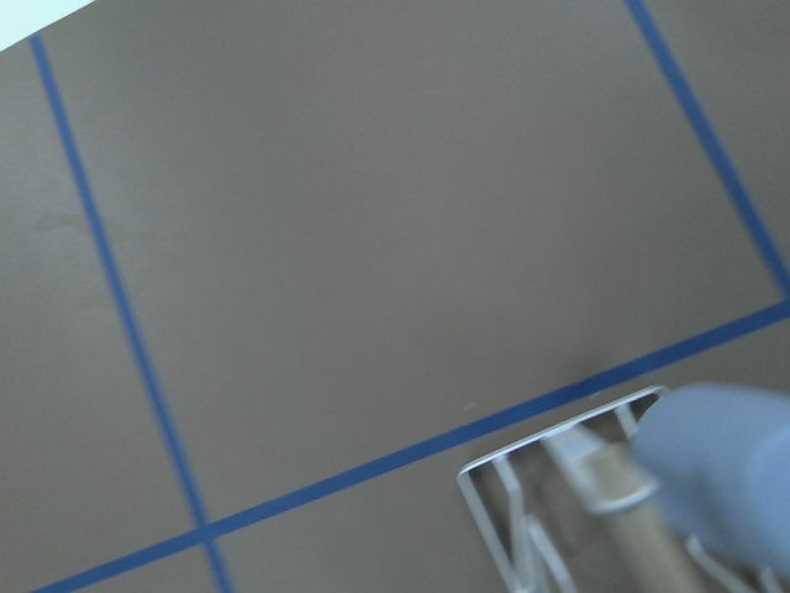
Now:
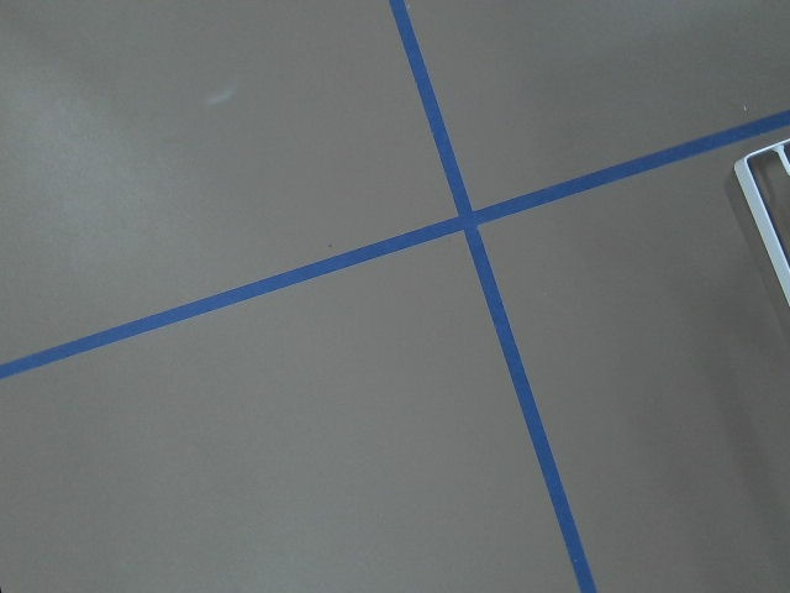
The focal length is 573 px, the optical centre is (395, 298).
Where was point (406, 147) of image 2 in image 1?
[146, 457]
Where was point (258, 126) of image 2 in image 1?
out of view
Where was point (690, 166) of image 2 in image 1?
[416, 475]
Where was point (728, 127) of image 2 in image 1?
[453, 432]
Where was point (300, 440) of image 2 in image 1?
out of view
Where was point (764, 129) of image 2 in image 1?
[490, 433]
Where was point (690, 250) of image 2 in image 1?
[420, 567]
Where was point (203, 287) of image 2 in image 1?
out of view
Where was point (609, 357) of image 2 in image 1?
out of view
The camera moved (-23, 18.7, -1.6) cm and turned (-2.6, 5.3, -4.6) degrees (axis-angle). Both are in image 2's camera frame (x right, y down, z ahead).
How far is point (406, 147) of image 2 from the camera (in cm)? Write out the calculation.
In image 1: (146, 457)
Lens distortion: small
Without the rotation = (146, 457) rotated by (2.6, -5.3, 4.6) degrees = (72, 413)
Parallax in x = 72 − 406 = -334 px
Pixels from centre = 72 − 395 = -323 px
Depth = (focal length × move right − pixels from centre × move ahead) / parallax = (573 × (-23) − (-323) × (-1.6)) / (-334) = (-13179 − 516.8) / (-334) = -13695.8 / (-334) = 41.0 cm
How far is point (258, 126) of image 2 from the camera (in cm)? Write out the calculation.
In image 1: out of view, so can't triangulate
Depth ≈ 42.0 cm
